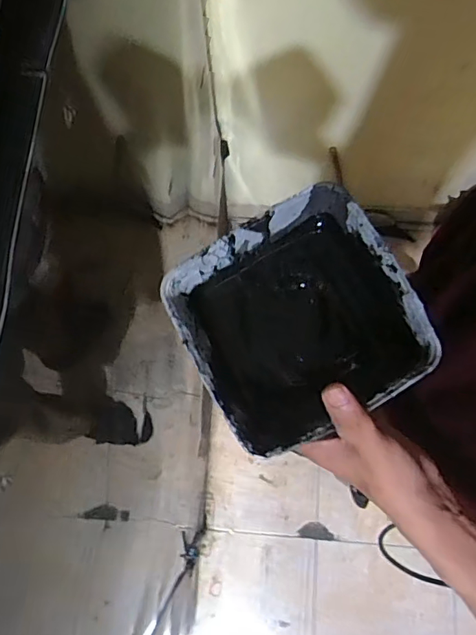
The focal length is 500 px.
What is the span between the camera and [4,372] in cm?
143.9

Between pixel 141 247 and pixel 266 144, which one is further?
pixel 141 247

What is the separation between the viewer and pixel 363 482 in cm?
37.0

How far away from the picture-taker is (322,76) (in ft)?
3.534

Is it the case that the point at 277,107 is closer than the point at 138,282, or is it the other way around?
the point at 277,107

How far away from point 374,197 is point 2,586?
4.658 feet

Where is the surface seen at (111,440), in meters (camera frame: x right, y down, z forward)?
(-0.381, 0.371, 1.501)

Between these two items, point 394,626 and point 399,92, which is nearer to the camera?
point 399,92

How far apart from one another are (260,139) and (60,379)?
2.977 feet

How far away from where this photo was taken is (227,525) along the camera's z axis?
59.37 inches

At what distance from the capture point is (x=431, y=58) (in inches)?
39.59

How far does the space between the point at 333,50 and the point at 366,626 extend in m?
1.483

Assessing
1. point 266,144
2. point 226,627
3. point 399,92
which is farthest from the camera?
point 226,627

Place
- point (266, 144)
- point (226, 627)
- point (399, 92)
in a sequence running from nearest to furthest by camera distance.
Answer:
point (399, 92) → point (266, 144) → point (226, 627)

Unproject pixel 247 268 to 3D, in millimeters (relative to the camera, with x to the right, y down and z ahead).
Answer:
(8, -42, 427)

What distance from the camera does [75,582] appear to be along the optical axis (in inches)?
50.70

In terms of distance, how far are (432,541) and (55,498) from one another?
1.200 m

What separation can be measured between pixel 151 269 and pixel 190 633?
3.547 feet

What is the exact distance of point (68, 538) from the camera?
1.314m

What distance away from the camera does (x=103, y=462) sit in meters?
1.438

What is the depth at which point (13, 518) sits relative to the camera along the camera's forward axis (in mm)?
1254

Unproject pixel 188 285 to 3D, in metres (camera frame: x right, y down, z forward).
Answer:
(-0.040, -0.026, 0.402)

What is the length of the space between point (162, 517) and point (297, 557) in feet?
1.366
